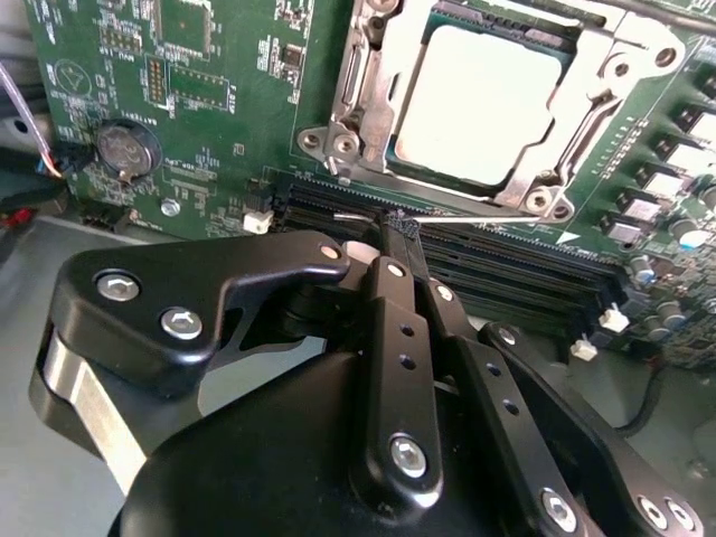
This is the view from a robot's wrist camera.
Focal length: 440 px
Operator: How wide is the cpu at (474, 106), so I know how far to open the claw?
Robot: 4.3 centimeters, roughly.
Operator: Tell me the distance from the viewpoint to the thin rod at (493, 219).
Robot: Somewhere near 16.3 centimeters.
Operator: Determine the distance from the cover at (382, 101) to the cpu at (474, 106).
Robot: Estimated: 2.8 centimeters.
